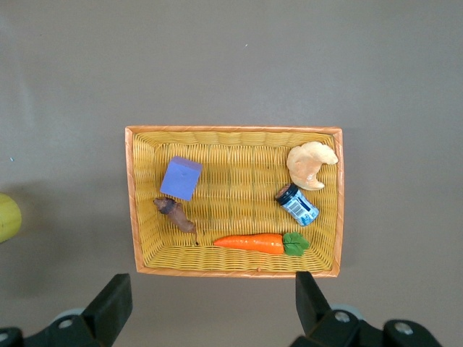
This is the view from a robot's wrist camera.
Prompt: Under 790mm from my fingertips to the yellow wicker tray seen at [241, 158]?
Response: yes

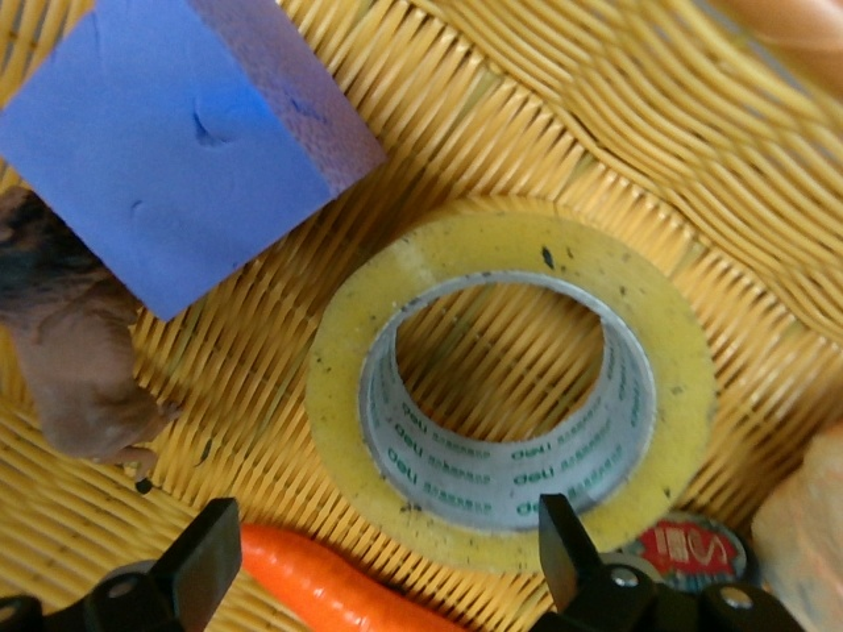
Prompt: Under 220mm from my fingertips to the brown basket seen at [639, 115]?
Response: yes

